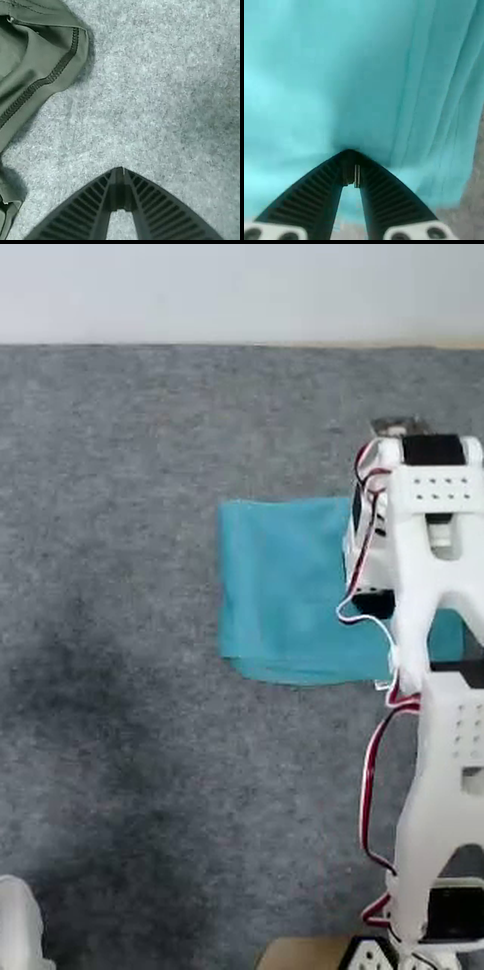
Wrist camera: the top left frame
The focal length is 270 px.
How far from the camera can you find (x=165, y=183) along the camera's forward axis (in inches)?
8.73

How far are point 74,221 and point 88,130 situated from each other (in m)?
0.14

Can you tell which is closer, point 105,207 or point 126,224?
point 105,207

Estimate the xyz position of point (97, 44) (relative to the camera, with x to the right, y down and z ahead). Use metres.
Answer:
(-0.019, -0.064, 0.236)

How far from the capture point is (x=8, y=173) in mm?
244

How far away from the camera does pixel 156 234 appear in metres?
0.09

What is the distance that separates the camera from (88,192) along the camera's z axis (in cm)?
11.4

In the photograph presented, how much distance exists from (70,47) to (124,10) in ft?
0.18

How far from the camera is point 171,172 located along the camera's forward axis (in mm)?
222

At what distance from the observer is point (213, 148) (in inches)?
8.59

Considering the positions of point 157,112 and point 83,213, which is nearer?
point 83,213

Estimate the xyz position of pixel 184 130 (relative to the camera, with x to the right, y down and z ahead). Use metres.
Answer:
(0.054, 0.008, 0.222)

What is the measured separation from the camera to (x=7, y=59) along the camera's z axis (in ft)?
0.71

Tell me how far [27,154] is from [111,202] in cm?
14.6

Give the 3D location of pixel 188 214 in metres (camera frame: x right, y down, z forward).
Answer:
(0.024, 0.033, 0.093)

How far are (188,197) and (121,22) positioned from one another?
15.7 centimetres

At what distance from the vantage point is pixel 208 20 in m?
0.23

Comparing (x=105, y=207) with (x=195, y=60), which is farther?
(x=195, y=60)

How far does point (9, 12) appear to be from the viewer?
224mm

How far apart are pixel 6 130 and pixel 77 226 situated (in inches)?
6.02

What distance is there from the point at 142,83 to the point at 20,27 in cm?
10.7
